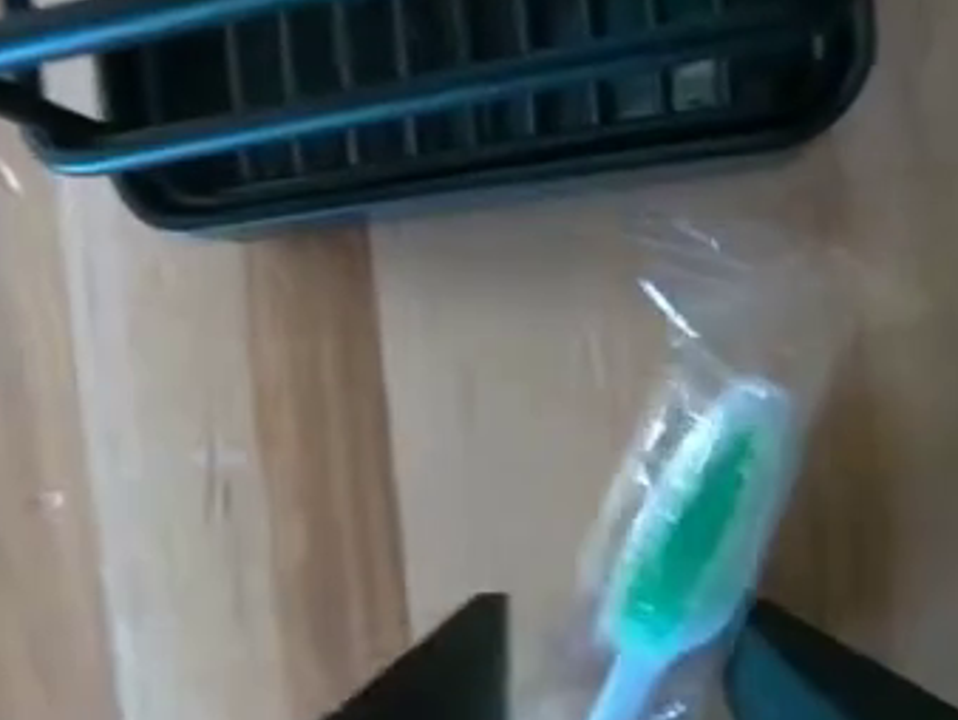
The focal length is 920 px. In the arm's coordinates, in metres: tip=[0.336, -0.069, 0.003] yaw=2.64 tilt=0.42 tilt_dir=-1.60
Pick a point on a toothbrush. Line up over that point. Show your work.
Toothbrush: at (695, 537)
Going straight down, the gripper lands at: (620, 652)
Error right in the image ≈ 0.008 m
Error up in the image ≈ 0.014 m
Image right, in the arm's axes = (cos(yaw), sin(yaw)) = (cos(2.64), sin(2.64)) = (-0.877, 0.481)
Image up, in the arm's axes = (-sin(yaw), cos(yaw)) = (-0.481, -0.877)
Move = error right × image right + error up × image up = 0.008 × (-0.877, 0.481) + 0.014 × (-0.481, -0.877) = (-0.014, -0.008) m
Target = tip + move = (0.336, -0.069) + (-0.014, -0.008) = (0.322, -0.077) m
Length of the move = √((-0.014)² + (-0.008)²) = 0.016 m
Lined up before moving (within 0.02 m)? 0.016 < 0.02, so yes
